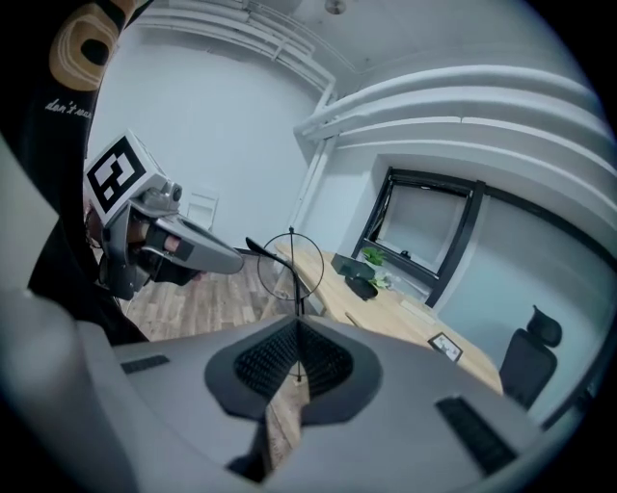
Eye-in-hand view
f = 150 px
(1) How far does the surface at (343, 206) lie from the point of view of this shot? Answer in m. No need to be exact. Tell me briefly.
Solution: Maybe 1.5m.
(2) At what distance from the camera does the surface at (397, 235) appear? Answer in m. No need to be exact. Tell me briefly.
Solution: Around 1.4m.
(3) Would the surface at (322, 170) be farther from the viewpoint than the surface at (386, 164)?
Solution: yes
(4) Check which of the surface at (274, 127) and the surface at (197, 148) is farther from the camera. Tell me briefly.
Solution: Looks like the surface at (274, 127).
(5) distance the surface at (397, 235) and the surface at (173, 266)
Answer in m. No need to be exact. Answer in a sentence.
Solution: It comes to 1.7m.
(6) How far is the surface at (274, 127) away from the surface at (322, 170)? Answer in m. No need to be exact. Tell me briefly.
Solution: Estimated: 0.9m.
